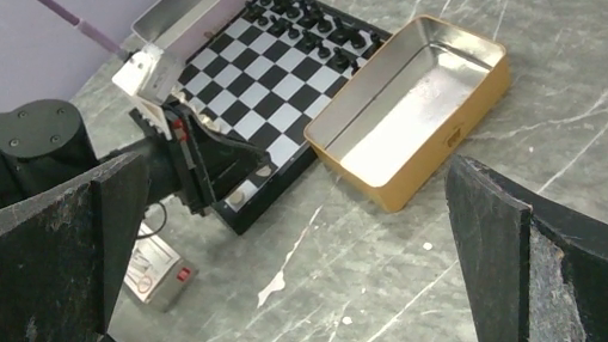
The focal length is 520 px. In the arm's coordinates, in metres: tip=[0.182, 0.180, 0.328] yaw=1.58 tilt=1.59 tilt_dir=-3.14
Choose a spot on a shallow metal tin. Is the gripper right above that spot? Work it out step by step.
Shallow metal tin: at (395, 122)
Spot straight below the gripper: below the picture
Error right in the picture ~ -0.027 m
Error up in the picture ~ 0.261 m
Picture right, in the arm's axes = (cos(yaw), sin(yaw)) = (cos(1.58), sin(1.58)) = (-0.009, 1.000)
Picture up, in the arm's axes = (-sin(yaw), cos(yaw)) = (-1.000, -0.009)
Move = error right * picture right + error up * picture up = -0.027 * (-0.009, 1.000) + 0.261 * (-1.000, -0.009) = (-0.261, -0.029) m
New position = tip + move = (0.182, 0.180) + (-0.261, -0.029) = (-0.079, 0.151) m
Length of the move = sqrt((-0.261)**2 + (-0.029)**2) = 0.263 m
Lined up (within 0.02 m)? 0.263 >= 0.02, so no
